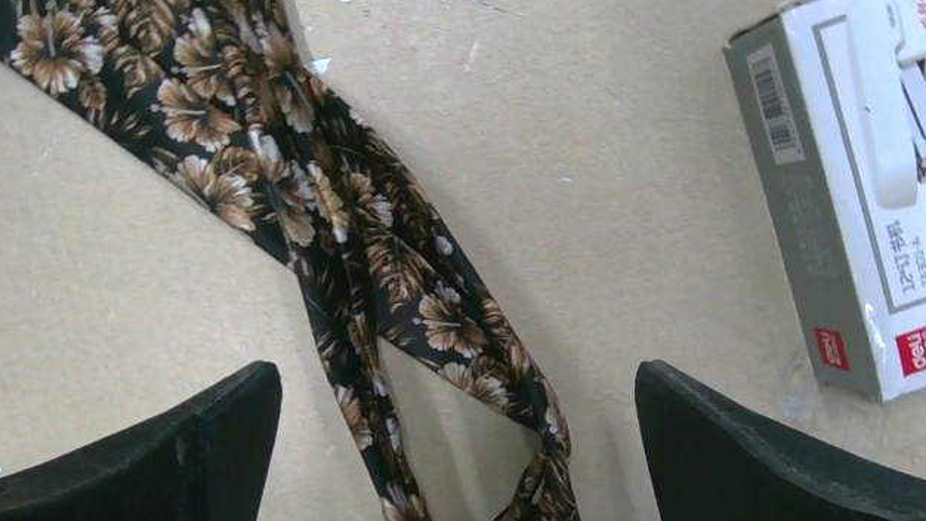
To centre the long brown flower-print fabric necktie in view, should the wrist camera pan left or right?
left
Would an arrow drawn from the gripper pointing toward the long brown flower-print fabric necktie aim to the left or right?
left
